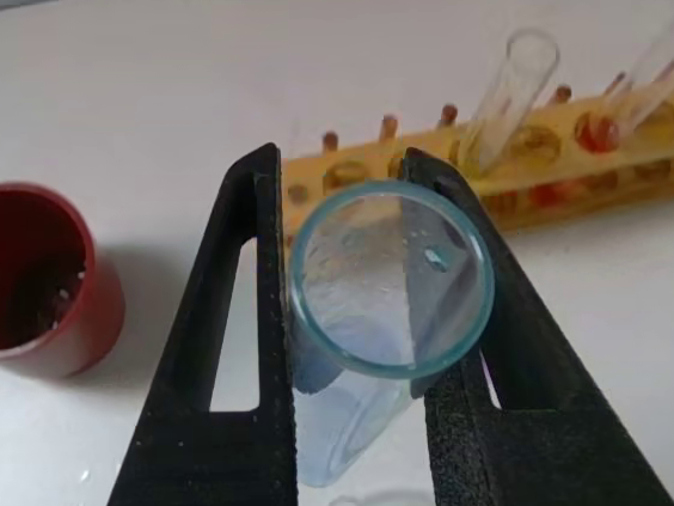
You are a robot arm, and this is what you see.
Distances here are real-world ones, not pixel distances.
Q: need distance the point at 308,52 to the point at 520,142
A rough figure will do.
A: 17 cm
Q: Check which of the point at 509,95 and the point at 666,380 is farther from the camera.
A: The point at 666,380
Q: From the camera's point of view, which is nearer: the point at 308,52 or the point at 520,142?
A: The point at 520,142
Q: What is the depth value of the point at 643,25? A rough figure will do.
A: 49 cm
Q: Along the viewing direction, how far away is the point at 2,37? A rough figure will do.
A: 48 cm
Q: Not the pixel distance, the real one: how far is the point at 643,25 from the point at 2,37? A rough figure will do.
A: 41 cm
